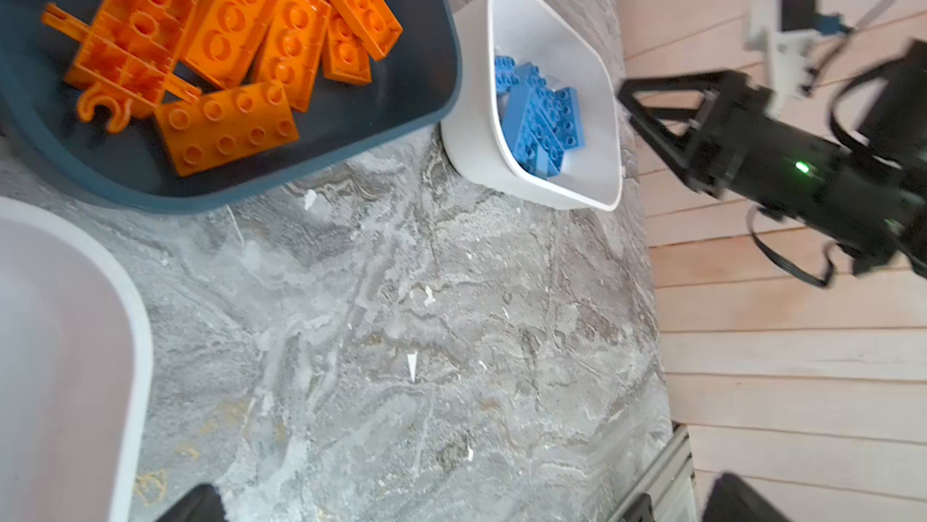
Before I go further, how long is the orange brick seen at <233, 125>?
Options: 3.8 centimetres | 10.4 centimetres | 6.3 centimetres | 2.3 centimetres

6.3 centimetres

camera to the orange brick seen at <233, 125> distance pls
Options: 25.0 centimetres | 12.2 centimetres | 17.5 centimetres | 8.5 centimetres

25.0 centimetres

